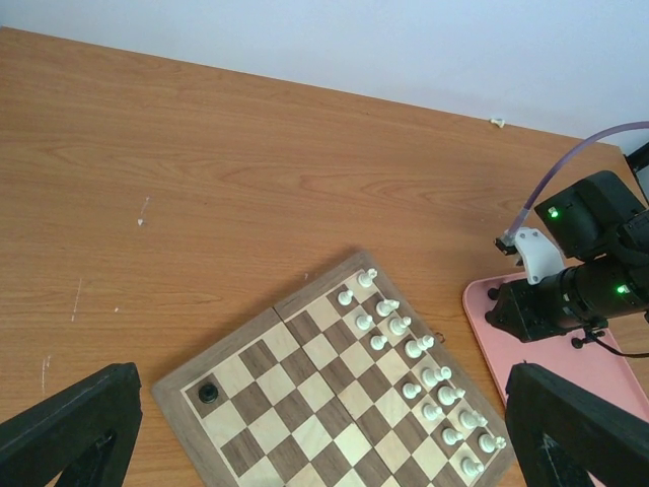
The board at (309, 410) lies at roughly 0.39 metres from the camera.
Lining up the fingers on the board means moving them 0.01 metres left and 0.24 metres down.
